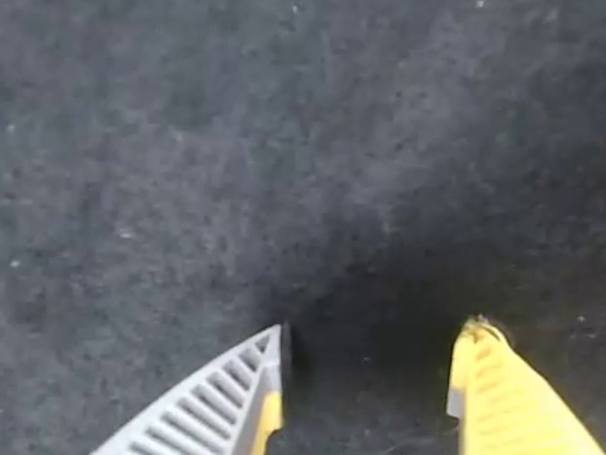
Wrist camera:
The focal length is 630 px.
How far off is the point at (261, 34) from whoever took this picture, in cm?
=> Approx. 10 centimeters.
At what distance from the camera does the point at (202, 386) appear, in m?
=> Approx. 0.10 meters.
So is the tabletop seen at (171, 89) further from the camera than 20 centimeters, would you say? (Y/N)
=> N.
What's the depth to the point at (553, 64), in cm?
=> Approx. 10 centimeters.
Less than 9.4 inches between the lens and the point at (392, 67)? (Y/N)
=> Y.
